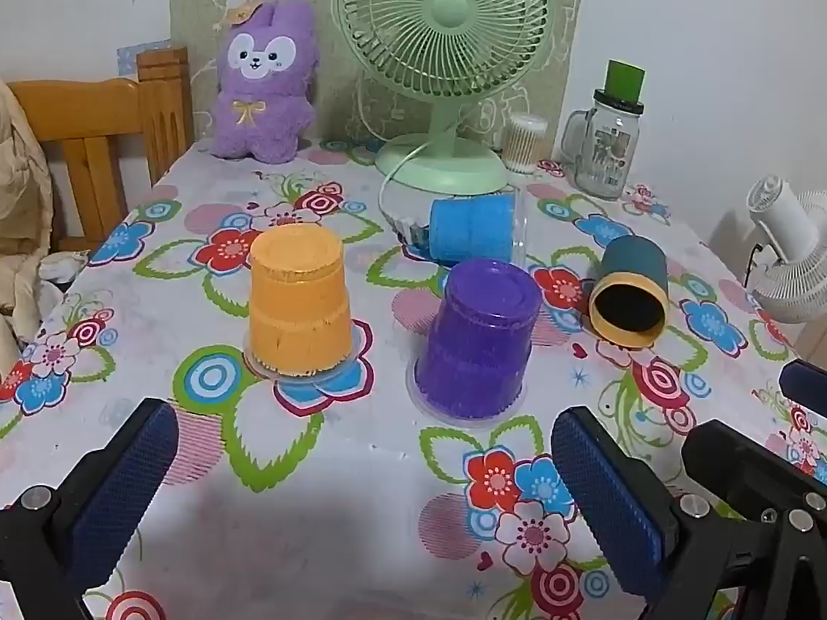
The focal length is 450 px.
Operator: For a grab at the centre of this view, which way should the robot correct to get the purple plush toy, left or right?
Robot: Left.
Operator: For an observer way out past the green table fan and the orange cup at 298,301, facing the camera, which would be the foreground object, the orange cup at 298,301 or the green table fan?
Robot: The green table fan.
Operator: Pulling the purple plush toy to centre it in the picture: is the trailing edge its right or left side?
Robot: Left.
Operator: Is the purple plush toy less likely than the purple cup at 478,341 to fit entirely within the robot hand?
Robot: Yes.
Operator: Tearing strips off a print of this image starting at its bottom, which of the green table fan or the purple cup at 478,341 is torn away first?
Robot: The purple cup.
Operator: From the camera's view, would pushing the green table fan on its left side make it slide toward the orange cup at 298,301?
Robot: No.
